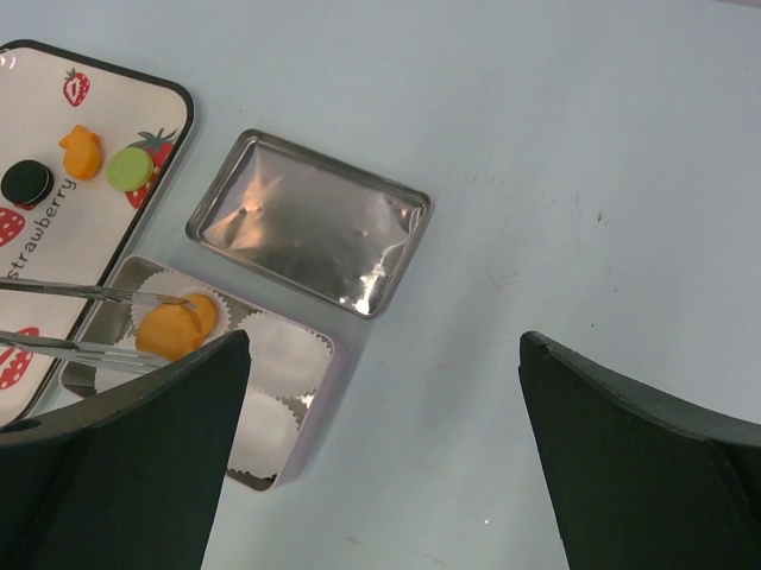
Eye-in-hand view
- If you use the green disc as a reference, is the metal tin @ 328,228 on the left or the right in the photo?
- Right.
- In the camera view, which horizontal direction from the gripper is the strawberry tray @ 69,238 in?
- Left.
